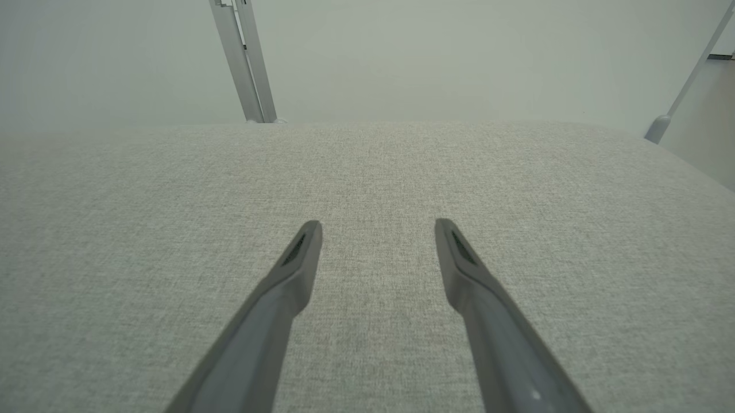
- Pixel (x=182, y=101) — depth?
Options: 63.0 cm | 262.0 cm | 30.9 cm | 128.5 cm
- 63.0 cm
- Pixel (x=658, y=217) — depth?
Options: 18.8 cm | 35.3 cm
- 18.8 cm
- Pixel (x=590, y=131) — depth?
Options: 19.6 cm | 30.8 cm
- 30.8 cm
